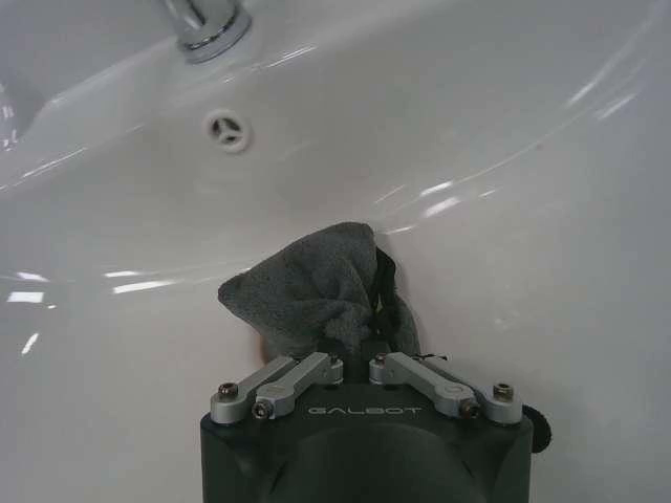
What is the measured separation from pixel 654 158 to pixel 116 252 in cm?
33.8

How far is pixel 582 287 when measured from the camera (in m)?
0.21

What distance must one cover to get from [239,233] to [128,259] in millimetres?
90

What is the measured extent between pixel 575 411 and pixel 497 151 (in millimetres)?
144

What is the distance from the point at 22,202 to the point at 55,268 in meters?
0.05

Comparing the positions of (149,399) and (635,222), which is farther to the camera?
(149,399)

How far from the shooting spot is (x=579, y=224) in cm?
22.1

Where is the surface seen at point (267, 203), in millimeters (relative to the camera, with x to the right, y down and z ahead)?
(-40, -33, 266)

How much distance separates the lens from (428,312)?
0.24 meters

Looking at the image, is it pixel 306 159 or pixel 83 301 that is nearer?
pixel 306 159

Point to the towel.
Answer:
(316,288)

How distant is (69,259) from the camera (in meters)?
0.30

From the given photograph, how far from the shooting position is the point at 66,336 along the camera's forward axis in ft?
1.03

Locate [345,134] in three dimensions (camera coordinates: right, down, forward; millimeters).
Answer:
(9, -68, 230)

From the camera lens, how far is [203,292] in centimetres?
29.6

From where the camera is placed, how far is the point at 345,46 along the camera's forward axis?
20.4cm

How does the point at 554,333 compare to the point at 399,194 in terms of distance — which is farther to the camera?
the point at 399,194

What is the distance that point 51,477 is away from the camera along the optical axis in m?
0.29
